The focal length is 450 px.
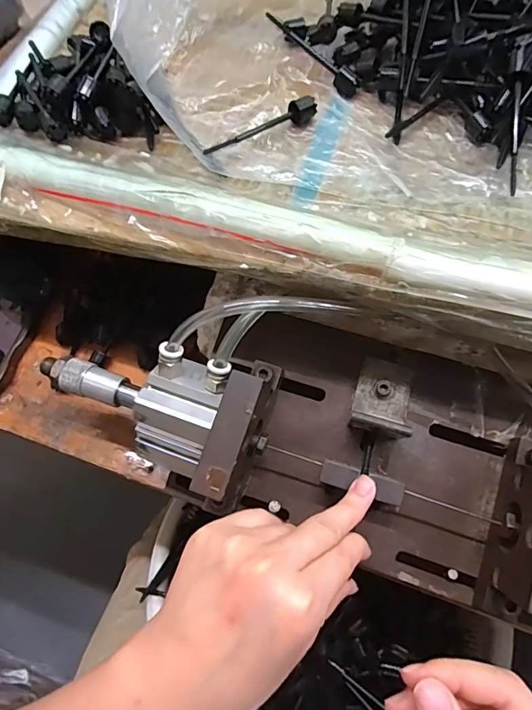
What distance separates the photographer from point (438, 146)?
302 millimetres

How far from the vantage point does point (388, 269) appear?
241 millimetres

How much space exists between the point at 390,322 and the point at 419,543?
0.152m

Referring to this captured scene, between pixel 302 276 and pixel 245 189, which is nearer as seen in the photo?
pixel 302 276

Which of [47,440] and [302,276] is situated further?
[47,440]

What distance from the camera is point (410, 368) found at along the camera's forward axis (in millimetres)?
309

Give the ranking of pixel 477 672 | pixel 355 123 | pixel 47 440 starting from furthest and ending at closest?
pixel 47 440 → pixel 355 123 → pixel 477 672

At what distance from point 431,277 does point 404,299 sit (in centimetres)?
1.8

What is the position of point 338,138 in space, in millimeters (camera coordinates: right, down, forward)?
(50, -147, 307)

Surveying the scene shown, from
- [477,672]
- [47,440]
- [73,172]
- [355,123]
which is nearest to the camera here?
[477,672]

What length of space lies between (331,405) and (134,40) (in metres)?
0.256

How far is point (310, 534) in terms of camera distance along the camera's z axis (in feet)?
0.731

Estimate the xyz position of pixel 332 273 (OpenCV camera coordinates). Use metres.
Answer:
(0.037, -0.045, 0.249)

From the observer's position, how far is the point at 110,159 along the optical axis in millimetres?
298

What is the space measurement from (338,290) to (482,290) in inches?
2.92

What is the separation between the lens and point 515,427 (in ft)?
0.963

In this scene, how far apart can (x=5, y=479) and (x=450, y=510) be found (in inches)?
40.90

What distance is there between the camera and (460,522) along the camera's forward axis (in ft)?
0.949

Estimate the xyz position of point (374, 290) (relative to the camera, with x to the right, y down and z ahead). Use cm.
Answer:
(5.9, -3.6, 24.8)

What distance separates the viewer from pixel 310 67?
1.075ft

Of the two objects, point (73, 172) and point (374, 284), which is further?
point (73, 172)

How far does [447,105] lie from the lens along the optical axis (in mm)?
316

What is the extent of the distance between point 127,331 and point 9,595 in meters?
0.854
